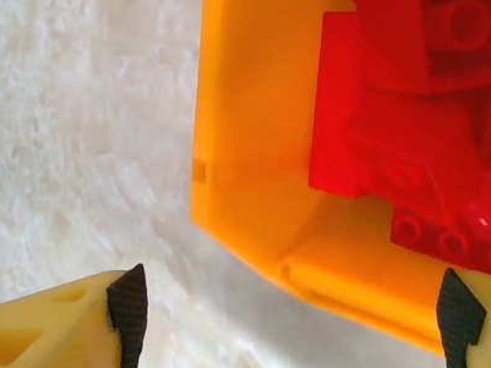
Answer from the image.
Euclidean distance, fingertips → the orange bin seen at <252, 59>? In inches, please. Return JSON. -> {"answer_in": 3.2}
